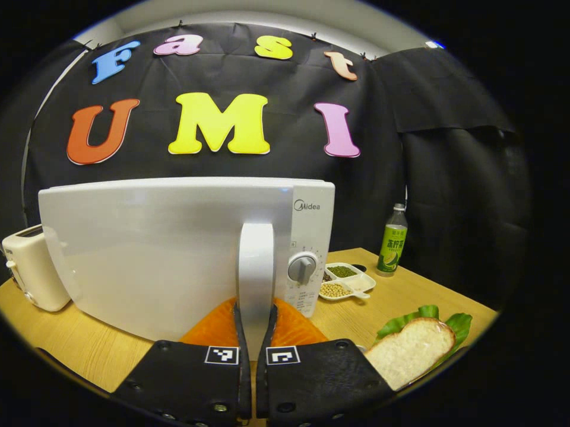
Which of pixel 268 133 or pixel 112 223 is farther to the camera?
pixel 268 133

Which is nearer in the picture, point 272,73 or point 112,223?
point 112,223

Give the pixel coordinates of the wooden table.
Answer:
(86, 350)

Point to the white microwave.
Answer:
(164,255)

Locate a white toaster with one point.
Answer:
(33, 270)

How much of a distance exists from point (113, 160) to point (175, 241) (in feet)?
2.101

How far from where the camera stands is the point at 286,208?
130mm

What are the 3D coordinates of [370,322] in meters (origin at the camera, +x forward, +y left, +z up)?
(0.272, -0.167, -0.224)

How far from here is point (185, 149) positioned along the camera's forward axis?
0.542 m

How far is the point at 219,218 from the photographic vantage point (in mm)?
122

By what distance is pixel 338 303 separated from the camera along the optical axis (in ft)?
1.132

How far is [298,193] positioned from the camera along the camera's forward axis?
215 mm

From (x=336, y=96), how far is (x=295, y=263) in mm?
870

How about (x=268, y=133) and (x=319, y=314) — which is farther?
(x=268, y=133)

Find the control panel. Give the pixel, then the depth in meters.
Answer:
[309, 249], 0.238 meters

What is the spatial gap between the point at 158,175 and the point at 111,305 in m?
0.535

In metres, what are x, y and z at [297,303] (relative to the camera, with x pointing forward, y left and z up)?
(0.261, -0.024, -0.155)

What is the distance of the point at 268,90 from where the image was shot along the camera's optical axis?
61.3cm

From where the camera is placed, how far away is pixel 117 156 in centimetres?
43.7

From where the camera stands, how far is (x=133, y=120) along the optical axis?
1.451 feet

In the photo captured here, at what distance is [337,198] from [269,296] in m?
0.675

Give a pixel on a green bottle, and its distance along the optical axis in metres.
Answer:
[392, 243], 0.431 metres
